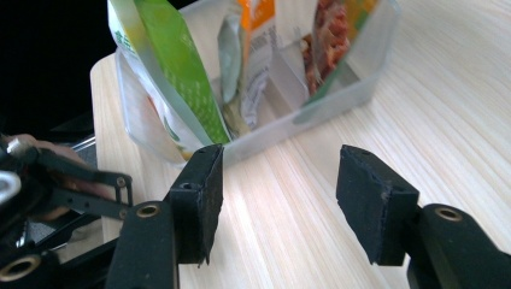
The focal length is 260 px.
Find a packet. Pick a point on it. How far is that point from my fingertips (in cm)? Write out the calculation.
Where the fingertips would meet: pixel (275, 159), depth ≈ 11.2 cm
Packet: pixel (247, 35), depth ≈ 21.8 cm
Ahead = object depth − fingertip depth = 21.8 − 11.2 = 10.6 cm
Right of the fingertips ≈ -1.5 cm
Down from the fingertips ≈ -9.7 cm
Straight-line distance = √(ahead² + right² + down²) = √(10.6² + (-1.5)² + (-9.7)²) = 14.4 cm
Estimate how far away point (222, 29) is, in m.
0.242
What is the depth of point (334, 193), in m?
0.240
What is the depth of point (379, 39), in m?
0.246
